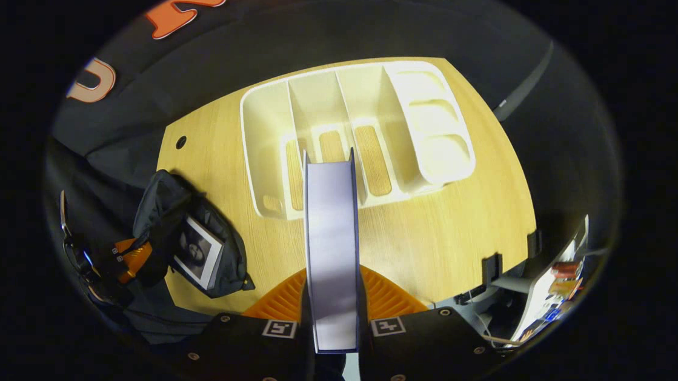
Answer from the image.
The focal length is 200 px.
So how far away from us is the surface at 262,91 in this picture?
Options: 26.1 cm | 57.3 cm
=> 26.1 cm
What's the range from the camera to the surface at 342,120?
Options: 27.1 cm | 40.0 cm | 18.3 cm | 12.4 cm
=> 40.0 cm
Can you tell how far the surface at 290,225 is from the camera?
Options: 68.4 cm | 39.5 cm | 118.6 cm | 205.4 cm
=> 39.5 cm
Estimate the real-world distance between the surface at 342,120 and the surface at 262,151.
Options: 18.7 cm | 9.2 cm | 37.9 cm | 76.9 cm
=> 18.7 cm
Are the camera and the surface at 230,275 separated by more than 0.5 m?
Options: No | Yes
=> No
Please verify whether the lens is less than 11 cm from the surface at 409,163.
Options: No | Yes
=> No
